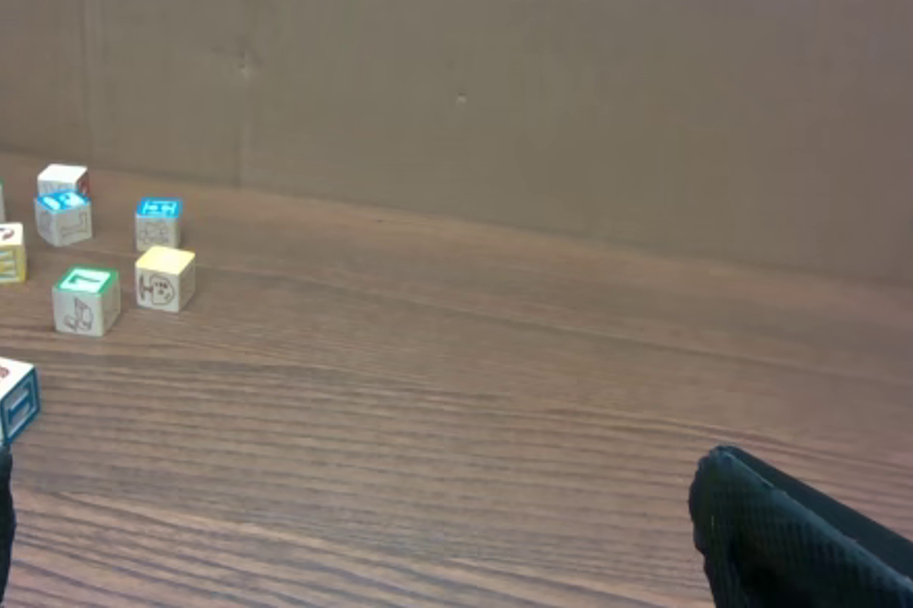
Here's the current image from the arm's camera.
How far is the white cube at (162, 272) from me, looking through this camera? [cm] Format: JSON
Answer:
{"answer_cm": 43.5}
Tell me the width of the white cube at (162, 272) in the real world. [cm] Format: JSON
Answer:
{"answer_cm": 3.7}
